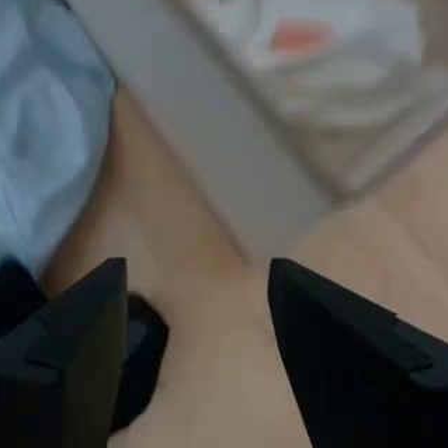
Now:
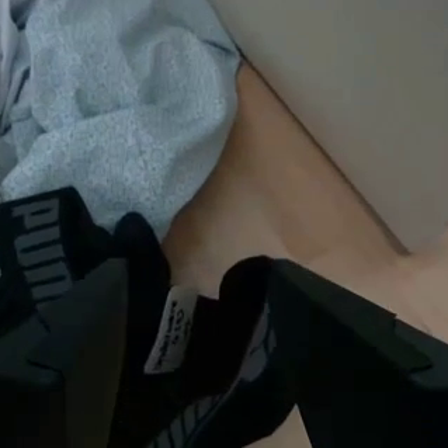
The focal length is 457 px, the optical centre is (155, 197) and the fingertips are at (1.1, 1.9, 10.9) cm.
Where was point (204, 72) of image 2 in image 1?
[68, 121]
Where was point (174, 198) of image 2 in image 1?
[46, 237]
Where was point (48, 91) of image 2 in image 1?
out of view
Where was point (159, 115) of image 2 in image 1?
[26, 167]
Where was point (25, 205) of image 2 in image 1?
out of view
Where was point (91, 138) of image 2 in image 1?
out of view
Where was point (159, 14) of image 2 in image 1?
[29, 53]
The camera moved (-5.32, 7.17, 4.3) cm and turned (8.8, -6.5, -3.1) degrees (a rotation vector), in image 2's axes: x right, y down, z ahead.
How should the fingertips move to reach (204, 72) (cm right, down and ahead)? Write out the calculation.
Match in image 1: (68, 121)
Lens distortion: small
With the camera's turn undone = (68, 121) rotated by (-8.8, 6.5, 3.1) degrees = (124, 189)
Disparity in y = 189 - 72 = 117 px
Pixels from centre = 189 - 197 = -8 px
Depth = (focal length * move down - pixels from centre * move ahead) / disparity = (457 * 7.17 - (-8) * 4.3) / 117 = (3276.69 - (-34.4)) / 117 = 3311.09 / 117 = 28.3 cm
Right of the camera = (x - centre x) * depth / focal length = (204 - 155) * 28.3 / 457 = 3.0 cm
Down from the camera = (y - centre y) * depth / focal length = (72 - 197) * 28.3 / 457 = -7.7 cm
Offset = (right, down, depth) - fingertips = (3.0, -7.7, 28.3) - (1.1, 1.9, 10.9) = (1.9, -9.6, 17.4) cm
Between the fingers? no
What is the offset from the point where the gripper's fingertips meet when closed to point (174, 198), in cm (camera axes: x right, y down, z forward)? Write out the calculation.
Match in image 1: (46, 237)
Lens distortion: small
With the camera's turn undone = (46, 237) rotated by (-8.8, 6.5, 3.1) degrees = (94, 303)
Disparity in y = 303 - 198 = 105 px
Pixels from centre = 303 - 197 = 106 px
Depth = (focal length * move down - pixels from centre * move ahead) / disparity = (457 * 7.17 - 106 * 4.3) / 105 = (3276.69 - 455.8) / 105 = 2820.89 / 105 = 26.9 cm
Right of the camera = (x - centre x) * depth / focal length = (174 - 155) * 26.9 / 457 = 1.1 cm
Down from the camera = (y - centre y) * depth / focal length = (198 - 197) * 26.9 / 457 = 0.1 cm
Offset = (right, down, depth) - fingertips = (1.1, 0.1, 26.9) - (1.1, 1.9, 10.9) = (0.0, -1.8, 16.0) cm
Between the fingers? no
